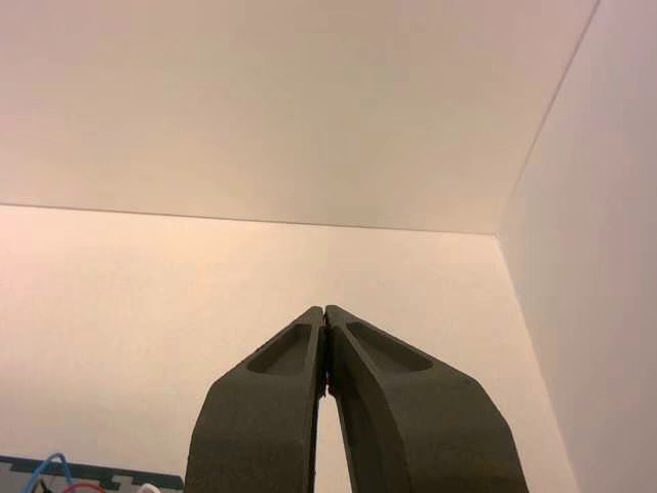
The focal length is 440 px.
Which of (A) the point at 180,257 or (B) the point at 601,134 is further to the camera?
(A) the point at 180,257

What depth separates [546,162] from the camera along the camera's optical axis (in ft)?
1.853

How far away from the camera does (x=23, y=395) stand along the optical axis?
17.65 inches

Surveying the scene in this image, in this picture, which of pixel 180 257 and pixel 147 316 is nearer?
pixel 147 316

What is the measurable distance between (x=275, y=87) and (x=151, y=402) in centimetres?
39.4

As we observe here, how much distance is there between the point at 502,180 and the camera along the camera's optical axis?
627 millimetres

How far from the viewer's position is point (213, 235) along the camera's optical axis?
64.4 cm

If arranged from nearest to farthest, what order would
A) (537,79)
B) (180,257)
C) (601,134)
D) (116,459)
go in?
(116,459) → (601,134) → (537,79) → (180,257)

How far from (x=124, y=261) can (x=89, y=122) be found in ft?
0.634

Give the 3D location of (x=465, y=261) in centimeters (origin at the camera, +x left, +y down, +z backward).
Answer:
(-19.8, 2.2, -65.2)

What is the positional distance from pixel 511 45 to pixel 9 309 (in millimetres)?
683

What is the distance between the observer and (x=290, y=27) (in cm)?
48.7

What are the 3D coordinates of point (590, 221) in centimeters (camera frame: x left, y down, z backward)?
(-27.7, -2.7, -48.2)

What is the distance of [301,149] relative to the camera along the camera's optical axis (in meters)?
0.591

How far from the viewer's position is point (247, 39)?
19.50 inches

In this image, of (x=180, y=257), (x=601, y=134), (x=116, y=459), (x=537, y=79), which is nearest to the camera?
(x=116, y=459)

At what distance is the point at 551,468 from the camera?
45.5cm

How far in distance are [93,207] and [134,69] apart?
0.815 feet

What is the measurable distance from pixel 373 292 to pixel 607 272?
0.860 ft

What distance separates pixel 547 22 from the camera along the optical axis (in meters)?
0.490

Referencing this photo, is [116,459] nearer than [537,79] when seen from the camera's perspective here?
Yes

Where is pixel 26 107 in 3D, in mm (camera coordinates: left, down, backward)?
(401, -185, -547)

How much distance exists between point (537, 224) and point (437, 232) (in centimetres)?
14.8
